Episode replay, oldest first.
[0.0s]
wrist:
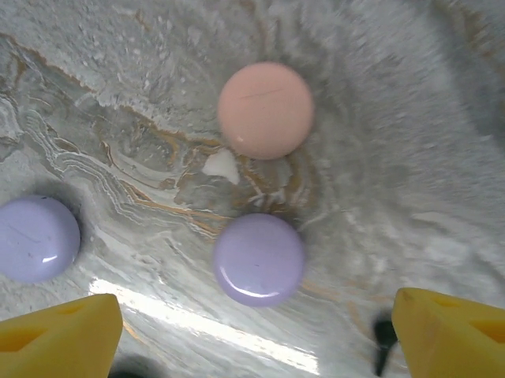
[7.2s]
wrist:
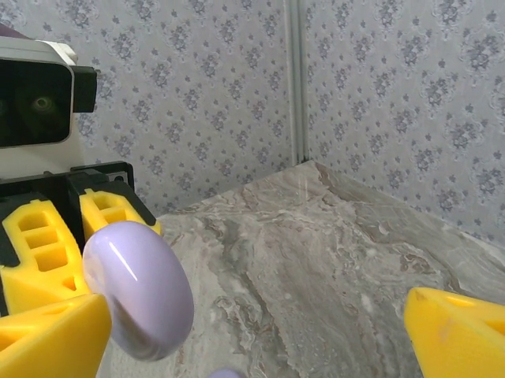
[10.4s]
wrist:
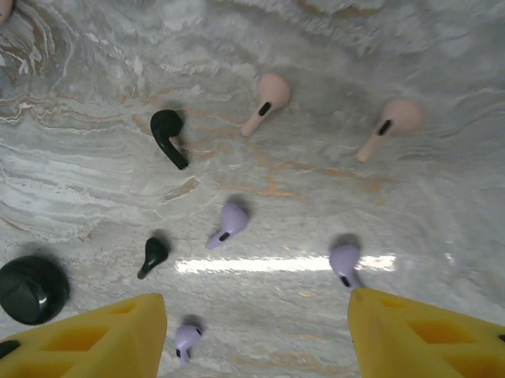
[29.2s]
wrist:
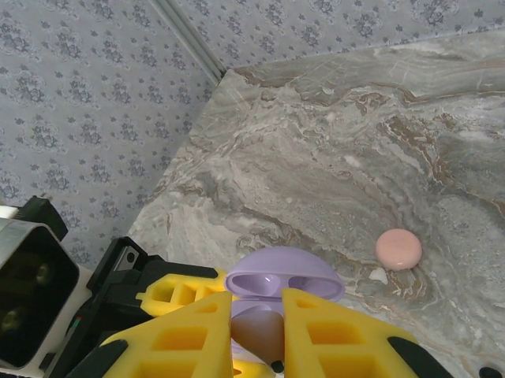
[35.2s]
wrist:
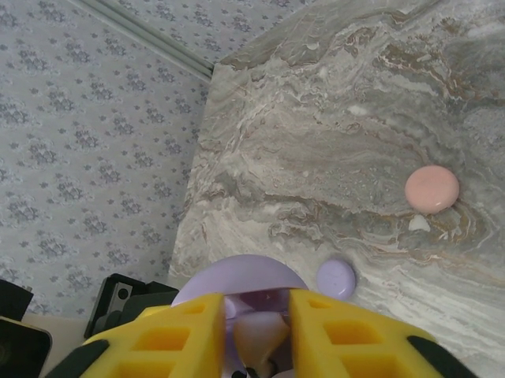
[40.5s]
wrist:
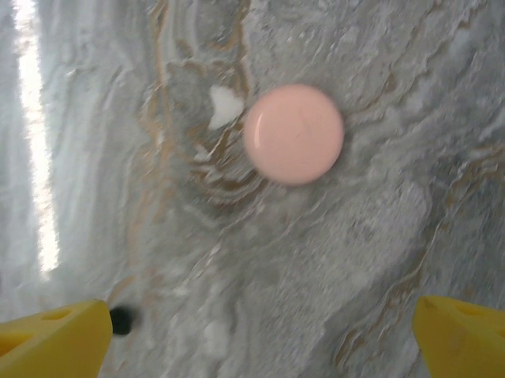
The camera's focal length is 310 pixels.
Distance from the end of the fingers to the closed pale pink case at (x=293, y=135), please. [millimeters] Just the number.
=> 82
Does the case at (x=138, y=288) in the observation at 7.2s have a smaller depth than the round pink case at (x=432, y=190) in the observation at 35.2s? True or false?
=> True
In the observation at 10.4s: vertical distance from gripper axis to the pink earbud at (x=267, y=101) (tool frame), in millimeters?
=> up 47
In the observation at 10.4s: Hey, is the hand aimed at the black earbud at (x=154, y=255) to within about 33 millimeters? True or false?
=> False
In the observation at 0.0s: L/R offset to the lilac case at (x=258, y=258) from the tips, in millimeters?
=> right 1
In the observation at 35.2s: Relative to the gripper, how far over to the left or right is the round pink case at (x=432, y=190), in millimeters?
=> right 176
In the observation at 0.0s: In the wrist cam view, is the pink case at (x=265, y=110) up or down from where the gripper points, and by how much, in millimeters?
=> up 41
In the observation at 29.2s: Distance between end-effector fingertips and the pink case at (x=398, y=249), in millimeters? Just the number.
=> 308
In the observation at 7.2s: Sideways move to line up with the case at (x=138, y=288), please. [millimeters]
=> left 37
